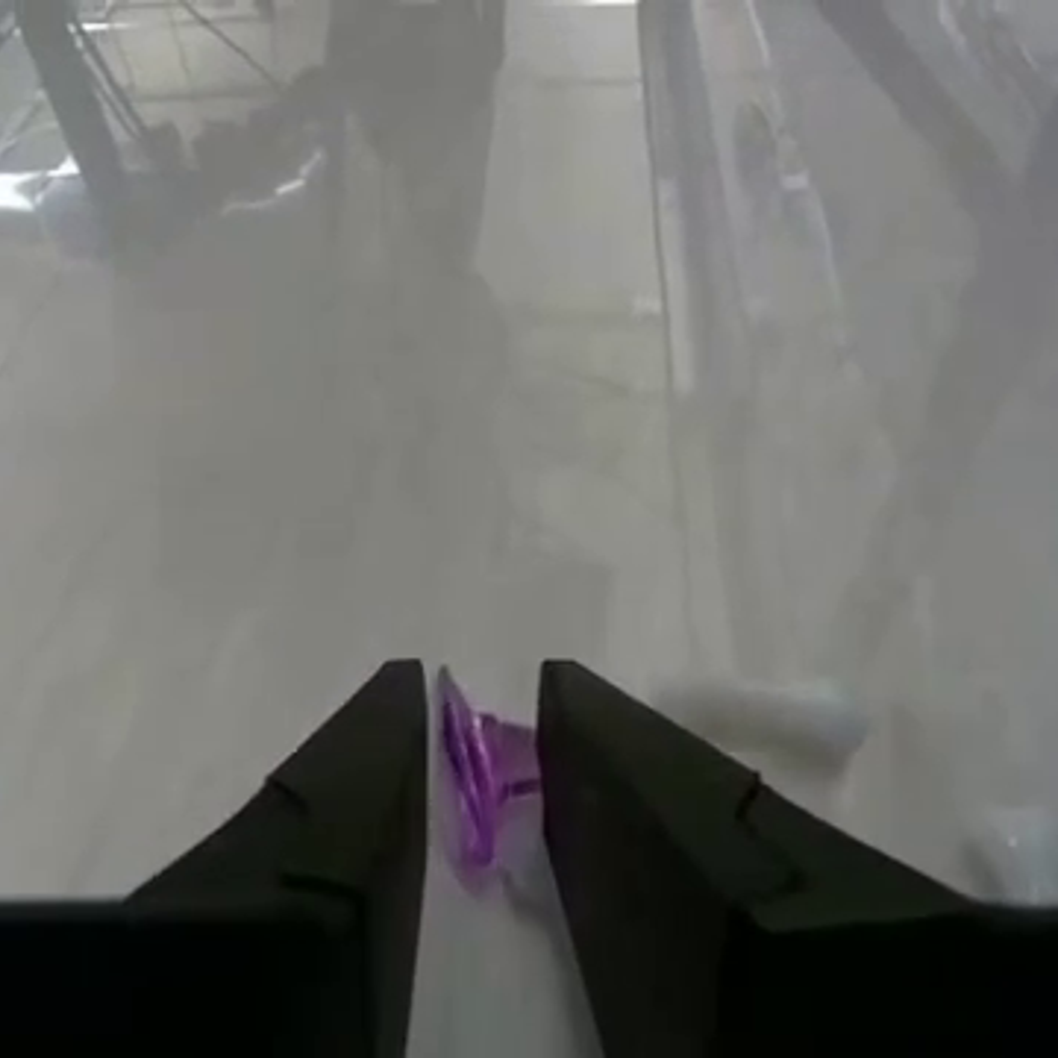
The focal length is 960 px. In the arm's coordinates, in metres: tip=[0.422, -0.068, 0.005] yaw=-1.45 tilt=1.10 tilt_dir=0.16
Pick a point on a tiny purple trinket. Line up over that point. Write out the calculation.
Tiny purple trinket: pixel (480, 792)
Where the gripper would land: (487, 734)
Offset right in the picture ~ -0.001 m
Offset up in the picture ~ -0.007 m
Picture right, in the arm's axes = (cos(yaw), sin(yaw)) = (cos(-1.45), sin(-1.45)) = (0.121, -0.993)
Picture up, in the arm's axes = (-sin(yaw), cos(yaw)) = (0.993, 0.121)
Move = offset right * picture right + offset up * picture up = -0.001 * (0.121, -0.993) + (-0.007) * (0.993, 0.121) = (-0.007, 0.000) m
Target = tip + move = (0.422, -0.068) + (-0.007, 0.000) = (0.415, -0.068) m
Distance to move = sqrt((-0.007)**2 + 0.000**2) = 0.007 m
Lined up already (within 0.02 m)? 0.007 < 0.02, so yes
